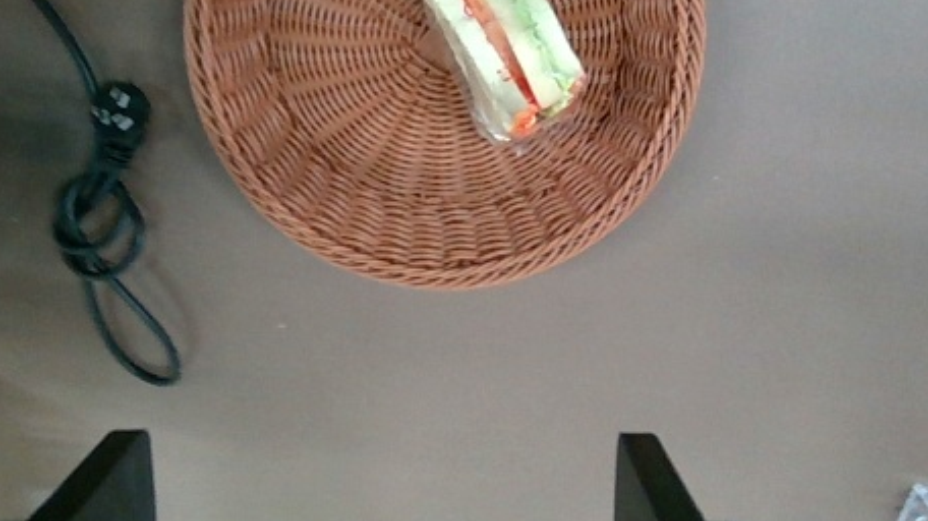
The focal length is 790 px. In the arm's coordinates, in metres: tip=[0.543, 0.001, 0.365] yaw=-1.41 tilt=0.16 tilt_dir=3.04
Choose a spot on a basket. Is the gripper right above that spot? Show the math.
Basket: pixel (302, 100)
Spot straight below the gripper: (448, 100)
Error right in the image ≈ -0.093 m
Error up in the image ≈ -0.001 m
Image right, in the arm's axes = (cos(yaw), sin(yaw)) = (cos(-1.41), sin(-1.41)) = (0.160, -0.987)
Image up, in the arm's axes = (-sin(yaw), cos(yaw)) = (0.987, 0.160)
Move = error right * image right + error up * image up = -0.093 * (0.160, -0.987) + (-0.001) * (0.987, 0.160) = (-0.016, 0.092) m
Target = tip + move = (0.543, 0.001) + (-0.016, 0.092) = (0.527, 0.093) m
Distance to move = sqrt((-0.016)^2 + 0.092^2) = 0.093 m
Lined up (within 0.02 m)? 0.093 >= 0.02, so no
